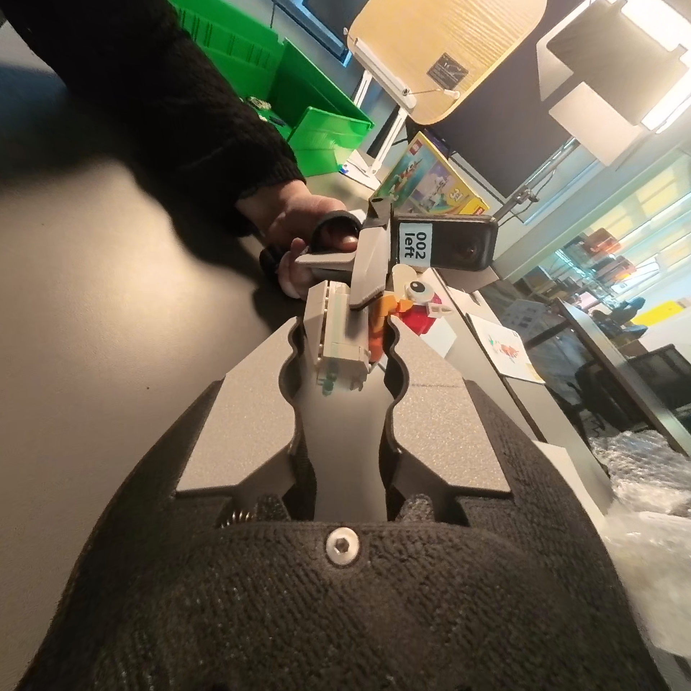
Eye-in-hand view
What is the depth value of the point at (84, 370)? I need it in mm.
The camera is 151 mm from the point at (84, 370).
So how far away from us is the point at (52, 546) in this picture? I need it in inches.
Approximately 4.4 in.
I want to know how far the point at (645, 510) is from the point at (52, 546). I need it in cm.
Estimated: 59.5 cm.
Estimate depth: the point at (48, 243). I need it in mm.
I'd estimate 177 mm.
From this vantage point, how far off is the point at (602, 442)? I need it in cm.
I'd say 45.8 cm.
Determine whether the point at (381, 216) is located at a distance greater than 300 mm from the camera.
nope
